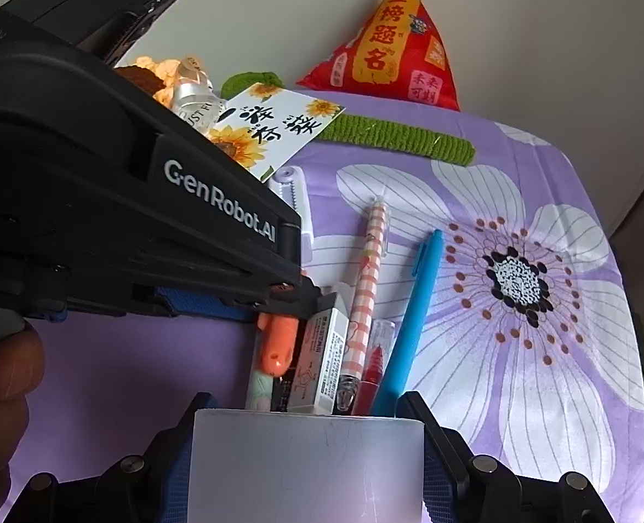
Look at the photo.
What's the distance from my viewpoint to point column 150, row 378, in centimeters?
14.4 centimeters.
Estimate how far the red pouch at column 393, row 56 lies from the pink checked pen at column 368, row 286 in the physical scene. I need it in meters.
0.307 meters.
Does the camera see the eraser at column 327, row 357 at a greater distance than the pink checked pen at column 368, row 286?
No.
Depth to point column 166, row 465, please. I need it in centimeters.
6.8 centimeters.
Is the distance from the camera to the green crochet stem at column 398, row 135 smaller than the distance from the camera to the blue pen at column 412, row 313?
No.
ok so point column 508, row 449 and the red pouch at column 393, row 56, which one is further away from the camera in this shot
The red pouch at column 393, row 56.
